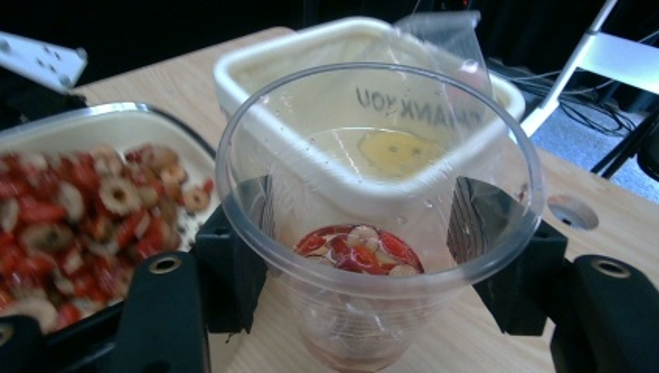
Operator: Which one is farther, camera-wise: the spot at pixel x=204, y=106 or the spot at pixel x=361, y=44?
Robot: The spot at pixel x=204, y=106
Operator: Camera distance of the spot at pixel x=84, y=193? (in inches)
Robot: 5.3 inches
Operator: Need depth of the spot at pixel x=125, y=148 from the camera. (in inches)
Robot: 8.2 inches
